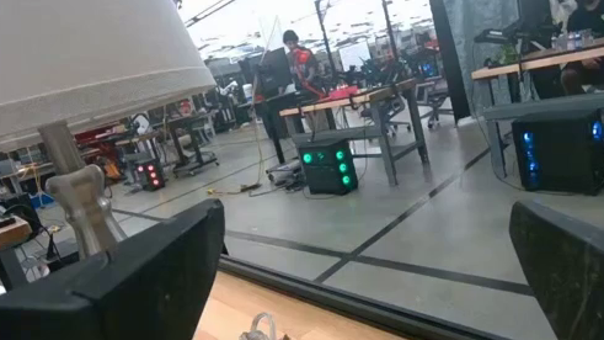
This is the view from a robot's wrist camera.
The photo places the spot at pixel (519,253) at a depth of 0.10 m.
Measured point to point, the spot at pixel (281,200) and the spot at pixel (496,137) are 2.15 m apart.
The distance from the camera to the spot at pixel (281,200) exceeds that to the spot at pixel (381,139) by 0.60 m.
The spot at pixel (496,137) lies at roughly 3.06 m from the camera.
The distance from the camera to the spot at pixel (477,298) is 1.76 m.
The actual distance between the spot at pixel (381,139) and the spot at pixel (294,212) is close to 1.03 m.
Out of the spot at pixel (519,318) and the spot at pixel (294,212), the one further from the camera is the spot at pixel (294,212).
